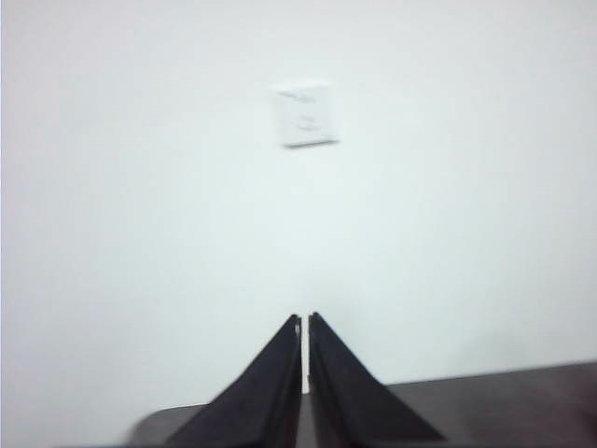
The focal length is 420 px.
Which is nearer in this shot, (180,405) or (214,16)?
(214,16)

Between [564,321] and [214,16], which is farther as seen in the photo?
[564,321]

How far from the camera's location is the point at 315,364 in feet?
0.315

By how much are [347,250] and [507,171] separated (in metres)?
0.333

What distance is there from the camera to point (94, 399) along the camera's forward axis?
2.628 ft

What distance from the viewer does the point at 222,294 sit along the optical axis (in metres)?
0.782

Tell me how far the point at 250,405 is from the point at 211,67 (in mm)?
776

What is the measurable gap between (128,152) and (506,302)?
756 mm

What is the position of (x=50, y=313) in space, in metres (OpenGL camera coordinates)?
(-0.472, -0.163, -0.774)

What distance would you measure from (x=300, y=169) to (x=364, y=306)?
0.282 meters

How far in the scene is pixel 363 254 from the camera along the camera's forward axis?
2.579 ft

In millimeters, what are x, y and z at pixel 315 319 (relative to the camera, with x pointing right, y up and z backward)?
(2, -29, -128)

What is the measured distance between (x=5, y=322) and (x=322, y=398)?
89.4 cm

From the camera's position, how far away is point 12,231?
2.507 ft

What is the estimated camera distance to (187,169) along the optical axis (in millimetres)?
774

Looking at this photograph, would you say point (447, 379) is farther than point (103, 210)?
Yes

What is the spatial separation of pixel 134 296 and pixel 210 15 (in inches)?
20.65

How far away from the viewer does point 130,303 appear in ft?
2.551

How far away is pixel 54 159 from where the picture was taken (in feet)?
2.503

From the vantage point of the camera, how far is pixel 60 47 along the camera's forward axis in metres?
0.753

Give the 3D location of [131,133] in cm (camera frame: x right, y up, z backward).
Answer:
(-32.3, 16.3, -76.7)
